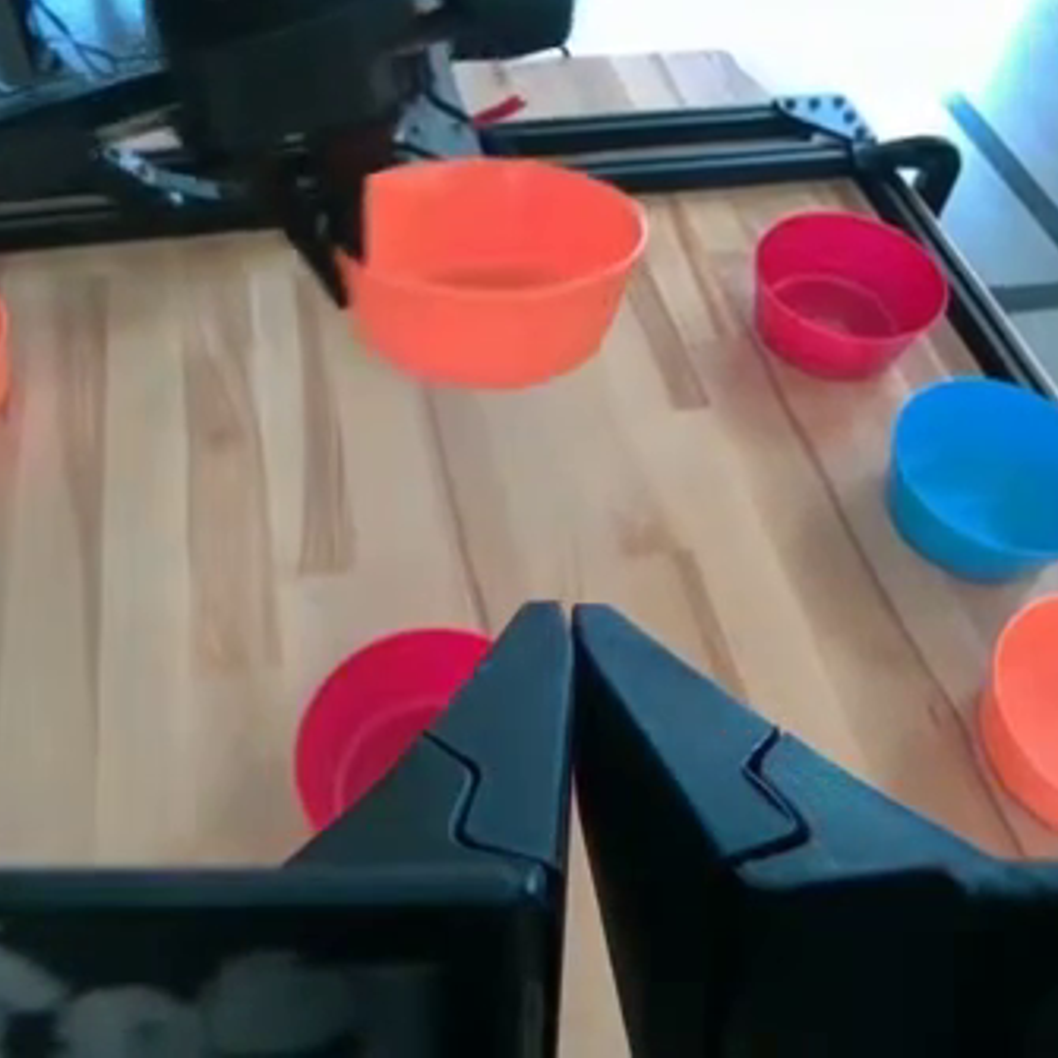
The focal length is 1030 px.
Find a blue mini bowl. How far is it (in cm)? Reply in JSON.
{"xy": [999, 487], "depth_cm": 58.1}
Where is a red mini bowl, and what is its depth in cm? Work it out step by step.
Pixel: (390, 690)
Opposite edges: (297, 792), (442, 630)
Size in the image = sqrt((442 - 297)^2 + (792 - 630)^2) = 217 px
True size ≈ 9.4 cm
Distance = focal length * true size / size in the image = 1030 * 9.4 / 217 = 44.6 cm
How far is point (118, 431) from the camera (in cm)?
58.6
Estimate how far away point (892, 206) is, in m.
0.740
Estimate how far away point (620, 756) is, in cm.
8.6
